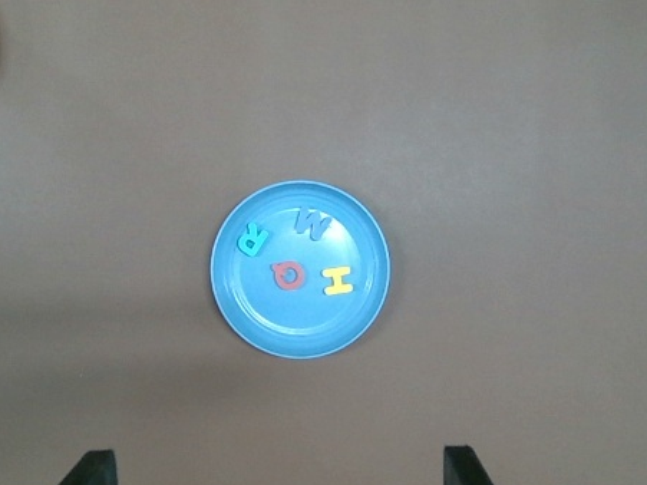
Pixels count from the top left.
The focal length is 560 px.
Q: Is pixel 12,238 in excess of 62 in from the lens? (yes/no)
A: No
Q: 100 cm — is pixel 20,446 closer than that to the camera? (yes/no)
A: Yes
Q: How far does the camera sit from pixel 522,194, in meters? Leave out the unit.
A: 0.641
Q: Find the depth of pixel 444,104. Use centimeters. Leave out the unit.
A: 63.6
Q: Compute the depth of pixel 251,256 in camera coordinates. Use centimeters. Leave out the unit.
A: 62.6
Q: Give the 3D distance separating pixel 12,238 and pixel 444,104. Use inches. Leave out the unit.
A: 20.3
